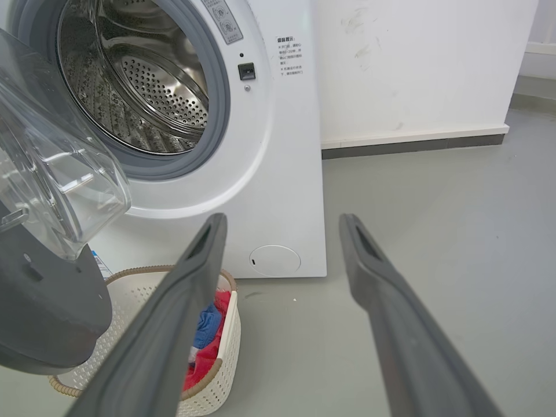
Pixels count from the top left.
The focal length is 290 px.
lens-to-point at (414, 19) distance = 81.5 cm
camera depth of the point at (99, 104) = 71.5 cm
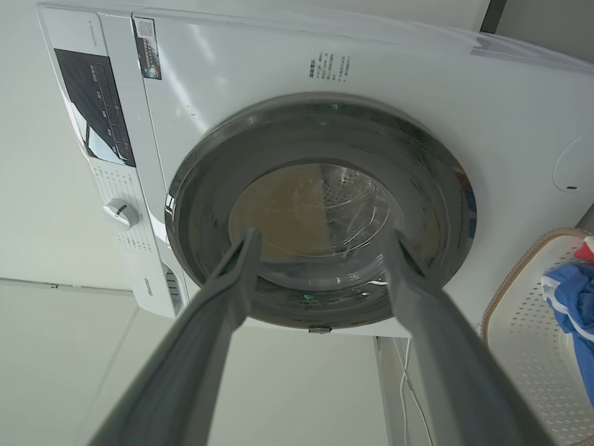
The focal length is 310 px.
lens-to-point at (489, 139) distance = 40.4 cm
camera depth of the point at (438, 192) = 41.3 cm
